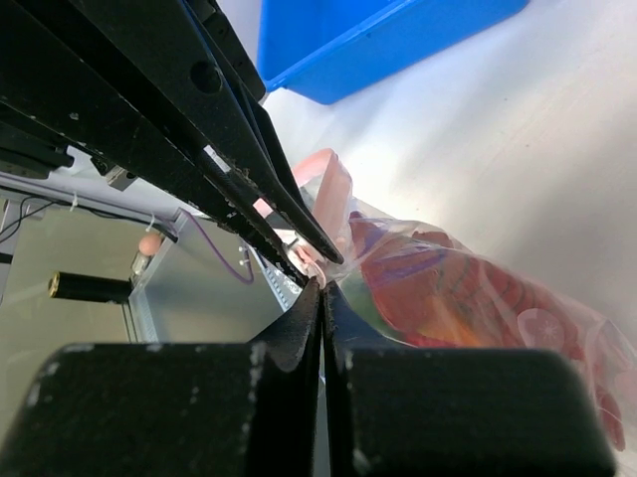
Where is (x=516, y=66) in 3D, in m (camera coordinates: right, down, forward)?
(0.228, -0.208, 0.456)

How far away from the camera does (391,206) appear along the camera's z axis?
0.531 m

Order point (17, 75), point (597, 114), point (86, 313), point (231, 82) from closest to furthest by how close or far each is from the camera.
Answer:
point (17, 75) → point (231, 82) → point (597, 114) → point (86, 313)

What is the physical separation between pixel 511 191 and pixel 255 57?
1.913 ft

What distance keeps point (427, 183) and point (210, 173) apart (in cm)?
41.6

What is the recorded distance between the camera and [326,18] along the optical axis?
706 millimetres

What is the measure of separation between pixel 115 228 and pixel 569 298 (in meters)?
1.112

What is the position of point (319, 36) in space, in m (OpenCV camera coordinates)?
(-0.006, -0.370, 0.697)

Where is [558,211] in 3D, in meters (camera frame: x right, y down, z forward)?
(0.241, -0.031, 0.394)

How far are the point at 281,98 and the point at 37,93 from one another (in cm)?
70.5

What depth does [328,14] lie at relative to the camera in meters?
0.705

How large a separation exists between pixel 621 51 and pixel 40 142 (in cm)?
58.8

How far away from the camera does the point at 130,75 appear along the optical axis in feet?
0.351

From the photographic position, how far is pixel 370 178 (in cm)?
56.6

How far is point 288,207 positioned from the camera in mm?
136

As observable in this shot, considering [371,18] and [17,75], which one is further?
[371,18]

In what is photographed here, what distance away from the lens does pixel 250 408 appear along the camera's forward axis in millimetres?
35

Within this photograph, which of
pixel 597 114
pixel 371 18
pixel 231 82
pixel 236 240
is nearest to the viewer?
pixel 231 82

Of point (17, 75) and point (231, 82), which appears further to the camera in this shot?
point (231, 82)

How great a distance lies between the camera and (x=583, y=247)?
373 mm

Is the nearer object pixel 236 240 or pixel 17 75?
pixel 17 75

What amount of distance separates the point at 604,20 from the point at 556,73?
0.205 feet

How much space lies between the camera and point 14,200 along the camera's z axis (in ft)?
2.338
